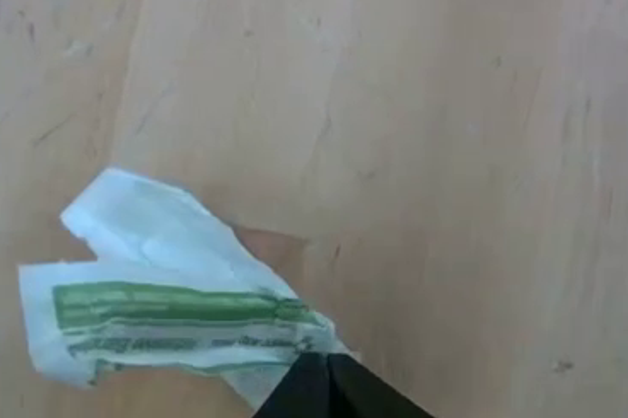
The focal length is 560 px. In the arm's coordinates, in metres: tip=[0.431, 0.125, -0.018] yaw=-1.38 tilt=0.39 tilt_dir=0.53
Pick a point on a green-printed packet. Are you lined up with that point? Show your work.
Green-printed packet: pixel (304, 333)
Where the gripper would land: (339, 383)
Gap right in the picture ≈ -0.007 m
Gap up in the picture ≈ 0.010 m
Picture right, in the arm's axes = (cos(yaw), sin(yaw)) = (cos(-1.38), sin(-1.38)) = (0.190, -0.982)
Picture up, in the arm's axes = (-sin(yaw), cos(yaw)) = (0.982, 0.190)
Move = gap right * picture right + gap up * picture up = -0.007 * (0.190, -0.982) + 0.010 * (0.982, 0.190) = (0.008, 0.009) m
New position = tip + move = (0.431, 0.125) + (0.008, 0.009) = (0.439, 0.134) m
Length of the move = sqrt(0.008^2 + 0.009^2) = 0.012 m
Lined up (within 0.02 m)? 0.012 < 0.02, so yes
